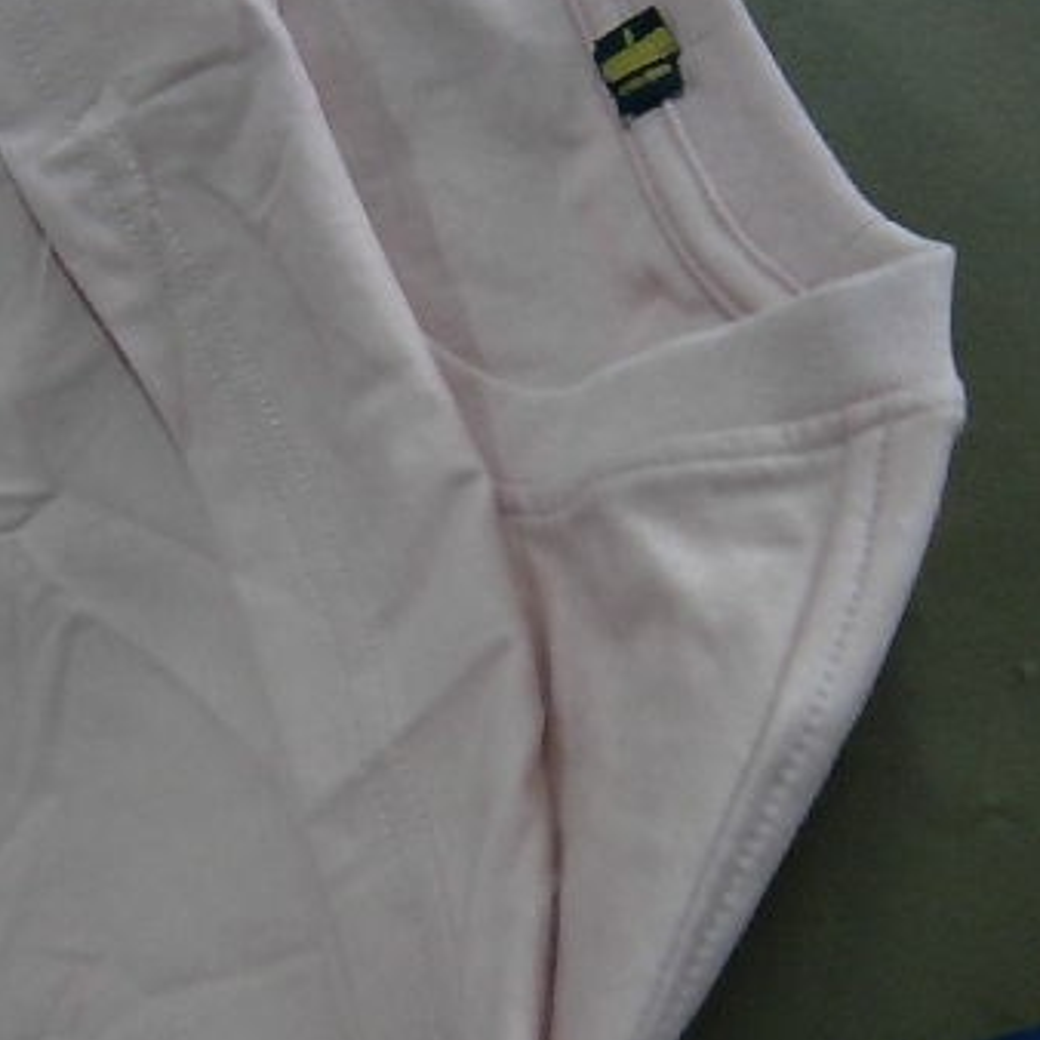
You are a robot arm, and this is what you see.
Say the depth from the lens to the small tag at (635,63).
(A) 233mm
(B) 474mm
A
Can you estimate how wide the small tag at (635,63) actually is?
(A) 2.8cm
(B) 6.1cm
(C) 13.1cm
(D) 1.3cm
D
